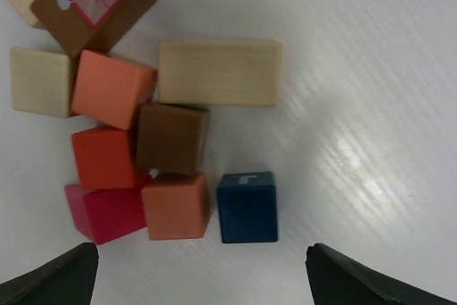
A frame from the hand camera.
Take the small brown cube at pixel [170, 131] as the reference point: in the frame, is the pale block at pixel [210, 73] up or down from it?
up
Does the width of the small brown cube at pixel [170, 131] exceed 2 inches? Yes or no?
no
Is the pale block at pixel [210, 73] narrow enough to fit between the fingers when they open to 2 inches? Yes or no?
yes
